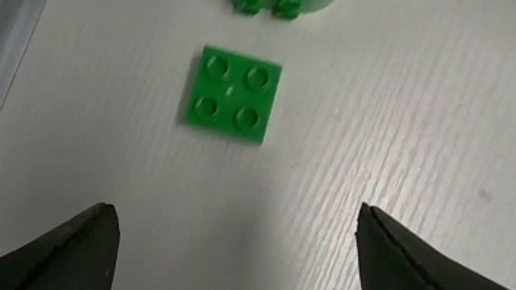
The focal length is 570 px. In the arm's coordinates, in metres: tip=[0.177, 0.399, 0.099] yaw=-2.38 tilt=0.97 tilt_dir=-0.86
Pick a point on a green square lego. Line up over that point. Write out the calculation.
Green square lego: pixel (235, 87)
Spot straight below the gripper: (229, 211)
Offset right in the image ~ 0.001 m
Offset up in the image ~ 0.047 m
Image right, in the arm's axes = (cos(yaw), sin(yaw)) = (cos(-2.38), sin(-2.38)) = (-0.724, -0.690)
Image up, in the arm's axes = (-sin(yaw), cos(yaw)) = (0.690, -0.724)
Move = offset right * image right + offset up * image up = 0.001 * (-0.724, -0.690) + 0.047 * (0.690, -0.724) = (0.032, -0.035) m
Goal = tip + move = (0.177, 0.399) + (0.032, -0.035) = (0.209, 0.364) m
Length of the move = sqrt(0.032**2 + (-0.035)**2) = 0.047 m
Lined up before moving (within 0.02 m)? 0.047 >= 0.02, so no
